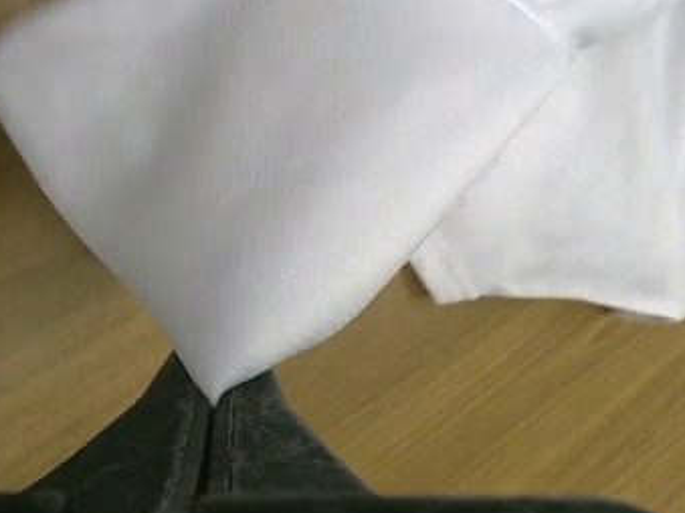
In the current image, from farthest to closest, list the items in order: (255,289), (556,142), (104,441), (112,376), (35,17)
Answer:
(556,142), (112,376), (35,17), (255,289), (104,441)

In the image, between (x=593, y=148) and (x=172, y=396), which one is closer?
(x=172, y=396)

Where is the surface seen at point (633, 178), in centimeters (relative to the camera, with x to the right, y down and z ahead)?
(11.6, -3.1, 33.1)

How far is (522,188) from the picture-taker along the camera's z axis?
0.30 m

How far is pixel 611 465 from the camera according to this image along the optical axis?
38.7 centimetres

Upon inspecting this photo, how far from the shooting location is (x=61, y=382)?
0.23m

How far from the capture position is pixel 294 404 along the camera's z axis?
0.28 meters

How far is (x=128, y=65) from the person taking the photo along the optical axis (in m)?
0.18

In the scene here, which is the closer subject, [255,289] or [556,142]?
[255,289]

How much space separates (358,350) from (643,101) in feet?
0.49

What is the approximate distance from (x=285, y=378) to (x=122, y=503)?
0.657ft

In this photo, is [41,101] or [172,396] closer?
[172,396]

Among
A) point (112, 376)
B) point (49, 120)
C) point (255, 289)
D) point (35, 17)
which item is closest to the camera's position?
point (255, 289)

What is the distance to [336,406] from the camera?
0.29 m

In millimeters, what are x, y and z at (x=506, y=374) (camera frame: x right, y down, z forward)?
(66, 48, 333)

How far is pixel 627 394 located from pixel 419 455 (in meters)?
0.12

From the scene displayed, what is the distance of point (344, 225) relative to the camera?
14.9cm

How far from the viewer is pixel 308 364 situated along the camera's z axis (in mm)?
274

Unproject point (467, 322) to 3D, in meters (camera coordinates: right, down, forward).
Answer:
(0.048, 0.026, 0.314)

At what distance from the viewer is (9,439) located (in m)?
0.22

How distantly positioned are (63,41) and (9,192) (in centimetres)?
4.7

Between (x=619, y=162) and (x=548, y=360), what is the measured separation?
0.284 ft

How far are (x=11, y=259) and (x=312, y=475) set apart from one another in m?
0.16
